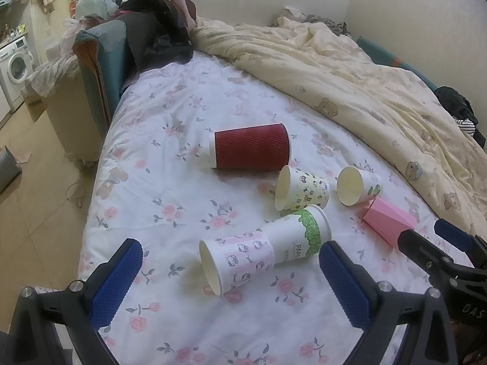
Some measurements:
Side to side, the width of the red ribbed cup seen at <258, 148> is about 6.9 cm.
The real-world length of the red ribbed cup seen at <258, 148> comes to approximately 12.4 cm.
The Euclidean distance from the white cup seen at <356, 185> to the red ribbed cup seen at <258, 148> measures 18.4 cm.
